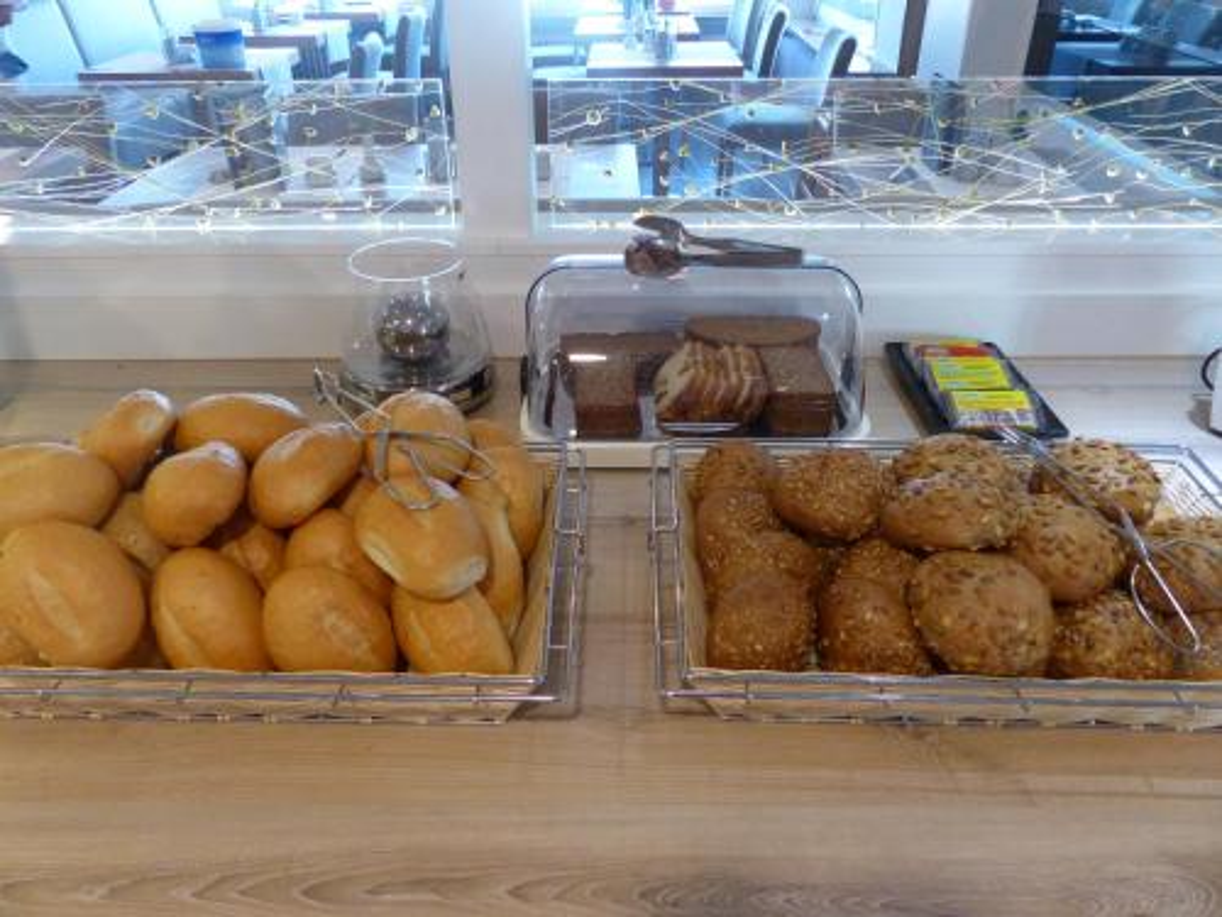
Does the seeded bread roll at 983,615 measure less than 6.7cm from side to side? No
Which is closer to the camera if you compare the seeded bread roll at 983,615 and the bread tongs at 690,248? seeded bread roll
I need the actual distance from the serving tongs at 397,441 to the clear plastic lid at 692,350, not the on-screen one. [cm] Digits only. 42.0
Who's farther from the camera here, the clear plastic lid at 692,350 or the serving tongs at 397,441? clear plastic lid
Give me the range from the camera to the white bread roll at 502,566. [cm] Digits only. 99.0
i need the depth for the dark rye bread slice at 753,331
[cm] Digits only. 133.4
